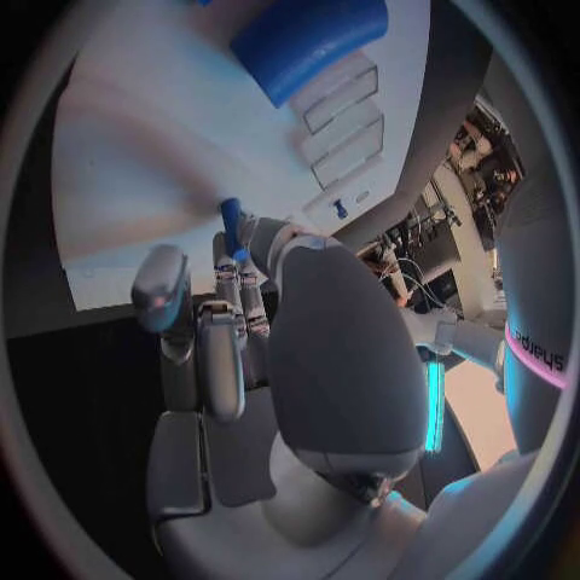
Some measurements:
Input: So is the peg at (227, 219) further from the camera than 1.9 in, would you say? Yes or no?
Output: Yes
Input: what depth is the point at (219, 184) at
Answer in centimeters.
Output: 10.4 cm
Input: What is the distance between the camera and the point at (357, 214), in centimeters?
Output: 29.1 cm
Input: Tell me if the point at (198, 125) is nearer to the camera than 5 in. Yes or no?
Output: Yes
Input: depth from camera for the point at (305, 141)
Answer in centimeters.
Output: 10.4 cm
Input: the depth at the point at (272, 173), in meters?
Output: 0.121 m
